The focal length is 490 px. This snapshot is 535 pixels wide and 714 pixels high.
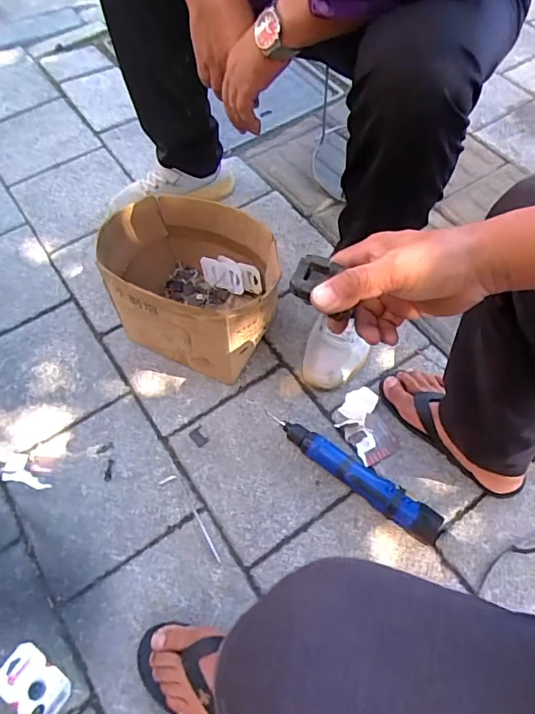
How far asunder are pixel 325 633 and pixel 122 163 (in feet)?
3.74

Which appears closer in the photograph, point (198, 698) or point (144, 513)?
point (198, 698)

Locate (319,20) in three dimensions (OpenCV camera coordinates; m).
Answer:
(0.056, -0.363, 0.528)

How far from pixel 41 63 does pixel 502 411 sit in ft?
4.75

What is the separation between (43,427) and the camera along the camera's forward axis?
2.726ft

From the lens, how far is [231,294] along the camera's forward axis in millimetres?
942

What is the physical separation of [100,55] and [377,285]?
132.8cm

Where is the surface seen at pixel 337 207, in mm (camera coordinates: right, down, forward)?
(153, -326, 1070)

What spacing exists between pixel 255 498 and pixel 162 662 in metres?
0.25

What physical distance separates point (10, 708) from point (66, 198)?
93.6 cm

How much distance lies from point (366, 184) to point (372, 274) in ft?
0.95

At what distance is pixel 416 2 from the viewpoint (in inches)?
19.72

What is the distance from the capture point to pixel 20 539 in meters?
0.74

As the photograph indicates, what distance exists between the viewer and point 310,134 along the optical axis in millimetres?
1194

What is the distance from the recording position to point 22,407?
0.85 metres

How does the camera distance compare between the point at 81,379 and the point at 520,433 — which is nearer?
the point at 520,433

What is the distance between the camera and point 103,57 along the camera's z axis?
1317mm

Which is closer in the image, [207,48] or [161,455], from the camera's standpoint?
[207,48]

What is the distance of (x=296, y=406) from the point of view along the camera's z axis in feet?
2.80

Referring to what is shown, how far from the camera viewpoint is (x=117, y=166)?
3.736 feet

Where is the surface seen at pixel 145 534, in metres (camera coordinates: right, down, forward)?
(-0.186, 0.271, 0.748)

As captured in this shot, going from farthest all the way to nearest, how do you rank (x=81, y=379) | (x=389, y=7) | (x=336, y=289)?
(x=81, y=379), (x=389, y=7), (x=336, y=289)

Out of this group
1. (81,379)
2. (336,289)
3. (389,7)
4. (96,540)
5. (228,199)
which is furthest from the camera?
(228,199)
